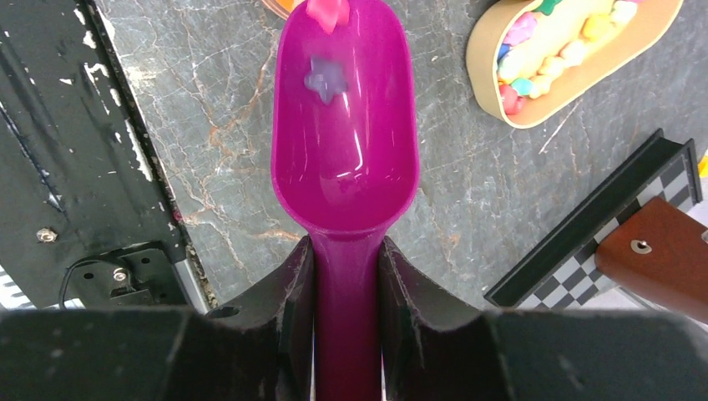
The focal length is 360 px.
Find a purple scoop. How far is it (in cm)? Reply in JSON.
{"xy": [345, 167], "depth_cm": 15.6}
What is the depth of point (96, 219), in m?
0.259
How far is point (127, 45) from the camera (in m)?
0.217
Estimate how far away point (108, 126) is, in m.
0.234
